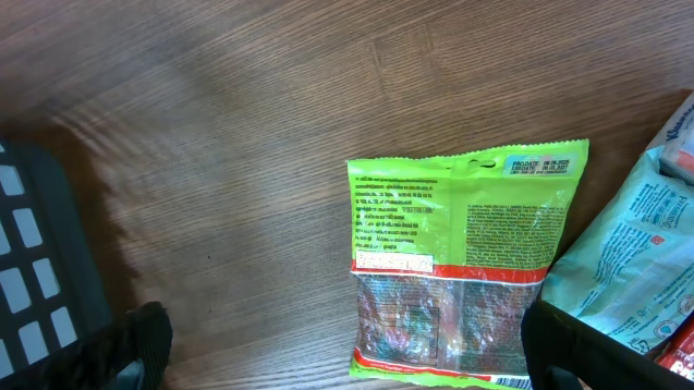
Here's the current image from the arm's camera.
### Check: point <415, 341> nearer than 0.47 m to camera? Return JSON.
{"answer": true}

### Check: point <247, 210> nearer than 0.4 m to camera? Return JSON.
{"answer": true}

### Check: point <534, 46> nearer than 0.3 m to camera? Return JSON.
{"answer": true}

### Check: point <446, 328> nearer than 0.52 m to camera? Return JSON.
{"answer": true}

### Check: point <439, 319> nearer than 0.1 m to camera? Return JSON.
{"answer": false}

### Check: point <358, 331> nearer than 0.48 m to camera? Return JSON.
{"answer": true}

